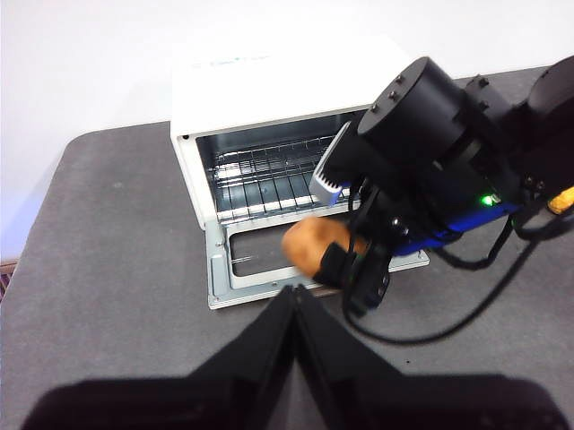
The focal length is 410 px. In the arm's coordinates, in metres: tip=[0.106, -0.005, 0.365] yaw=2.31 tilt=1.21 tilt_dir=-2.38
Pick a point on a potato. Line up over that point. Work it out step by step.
Potato: pixel (315, 244)
Where the gripper would land: below the image
Error right in the image ≈ 0.008 m
Error up in the image ≈ 0.187 m
Image right, in the arm's axes = (cos(yaw), sin(yaw)) = (cos(2.31), sin(2.31)) = (-0.674, 0.739)
Image up, in the arm's axes = (-sin(yaw), cos(yaw)) = (-0.739, -0.674)
Move = error right × image right + error up × image up = 0.008 × (-0.674, 0.739) + 0.187 × (-0.739, -0.674) = (-0.144, -0.120) m
New position = tip + move = (0.106, -0.005) + (-0.144, -0.120) = (-0.038, -0.125) m
Length of the move = √((-0.144)² + (-0.120)²) = 0.187 m
Lined up before moving (within 0.02 m)? 0.187 ≥ 0.02, so no
